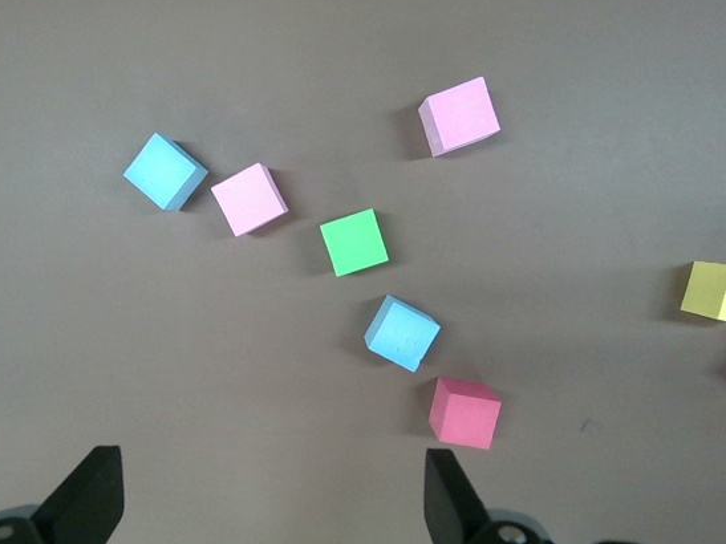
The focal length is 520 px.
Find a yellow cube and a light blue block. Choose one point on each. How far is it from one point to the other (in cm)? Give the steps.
Yellow cube: at (704, 299), depth ≈ 58.0 cm
Light blue block: at (163, 171), depth ≈ 56.5 cm
Offset in the image plane ≈ 62.6 cm
Depth offset = 58.0 − 56.5 = 1.5 cm
Distance = √(offset in the image plane² + depth offset²) = √(62.6² + 1.5²) = 62.6 cm
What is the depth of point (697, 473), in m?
0.640
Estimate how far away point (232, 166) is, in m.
0.620
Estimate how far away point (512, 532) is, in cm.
10.5
